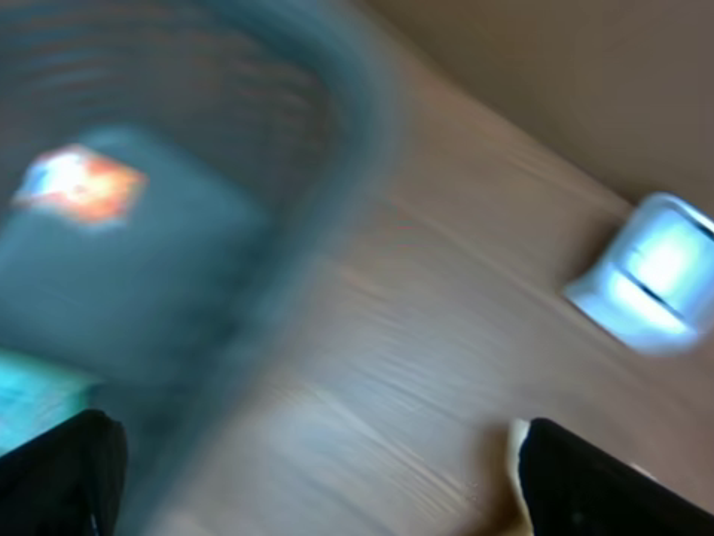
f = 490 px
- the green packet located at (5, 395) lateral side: left
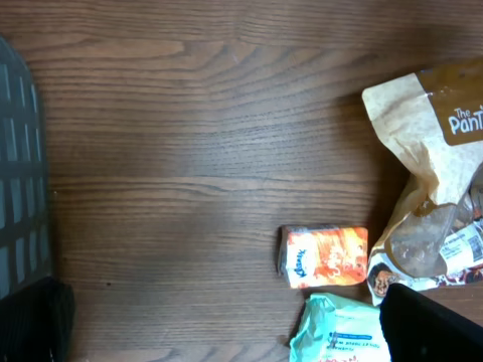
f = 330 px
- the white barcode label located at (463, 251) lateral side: right
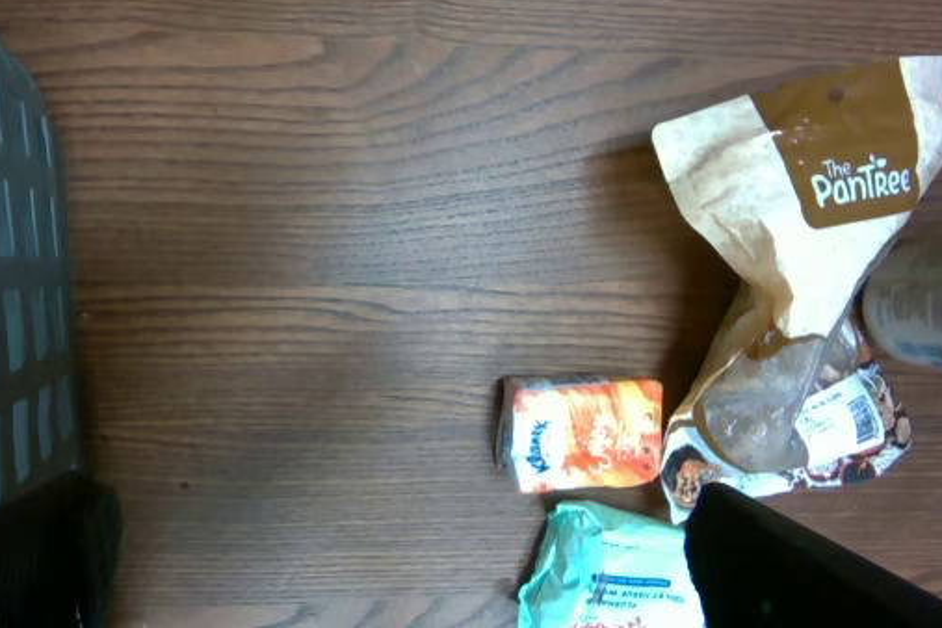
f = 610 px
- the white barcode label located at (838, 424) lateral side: right
